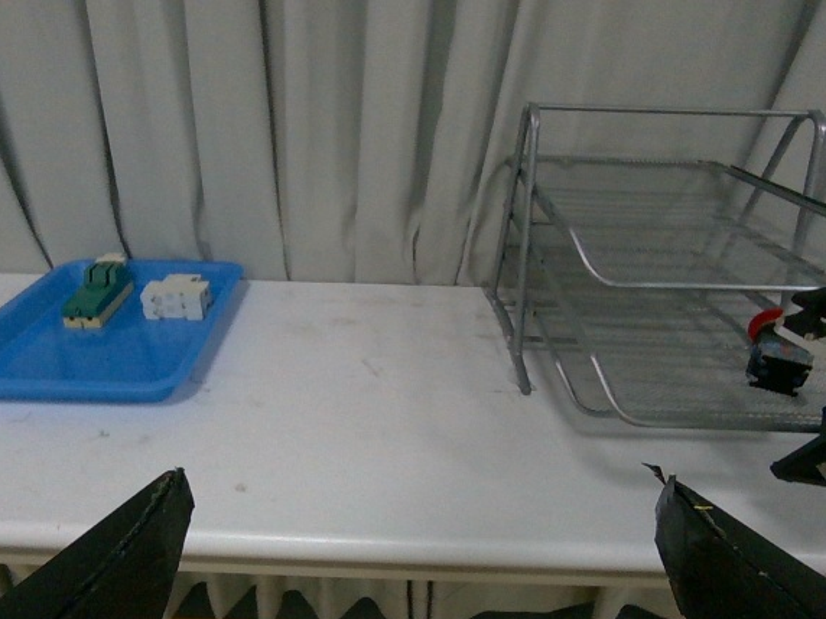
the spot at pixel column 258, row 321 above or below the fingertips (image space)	Above.
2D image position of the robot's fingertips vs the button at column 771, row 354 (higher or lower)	Lower.
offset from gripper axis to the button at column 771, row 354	28.6 centimeters right, then 13.6 centimeters down.
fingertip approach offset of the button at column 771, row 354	27.9 centimeters.
